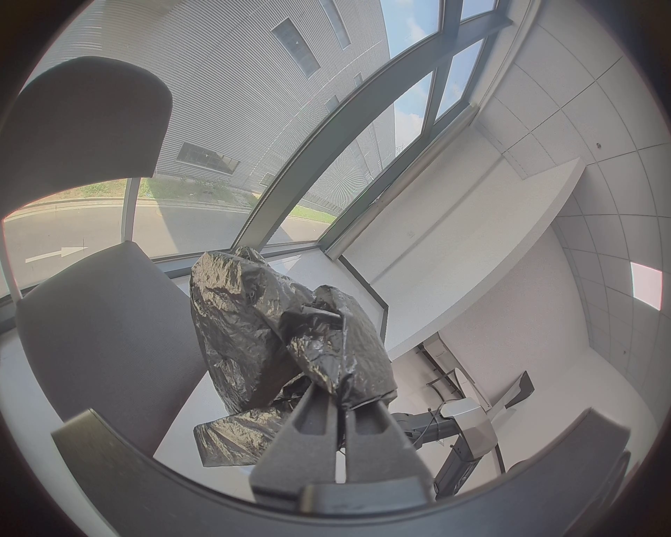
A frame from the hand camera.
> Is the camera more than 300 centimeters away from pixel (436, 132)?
No.
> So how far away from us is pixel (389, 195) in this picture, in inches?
85.8
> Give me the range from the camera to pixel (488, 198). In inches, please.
76.9
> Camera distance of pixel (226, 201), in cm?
79.5
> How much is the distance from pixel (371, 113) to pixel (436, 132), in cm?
176.8
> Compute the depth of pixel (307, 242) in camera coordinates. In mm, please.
2230
